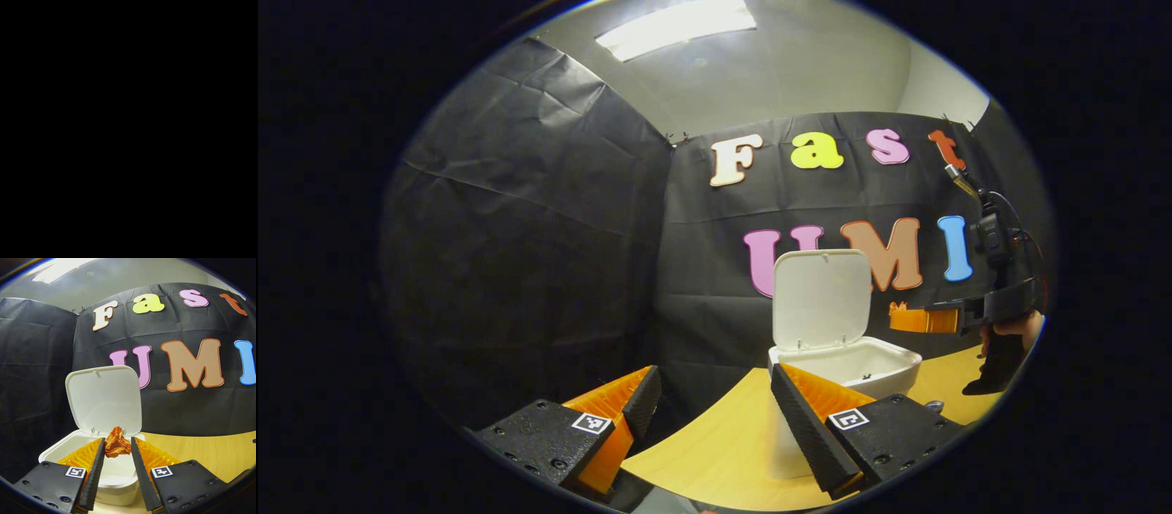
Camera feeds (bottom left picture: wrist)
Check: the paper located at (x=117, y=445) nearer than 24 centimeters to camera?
yes
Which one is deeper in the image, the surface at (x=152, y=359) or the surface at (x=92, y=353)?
surface at (x=92, y=353)
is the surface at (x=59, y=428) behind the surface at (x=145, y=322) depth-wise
yes
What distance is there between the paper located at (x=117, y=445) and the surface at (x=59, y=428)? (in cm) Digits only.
97.2
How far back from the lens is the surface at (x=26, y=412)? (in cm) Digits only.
67.6
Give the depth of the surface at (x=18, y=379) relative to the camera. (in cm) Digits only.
66.7
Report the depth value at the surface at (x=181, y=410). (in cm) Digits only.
63.4
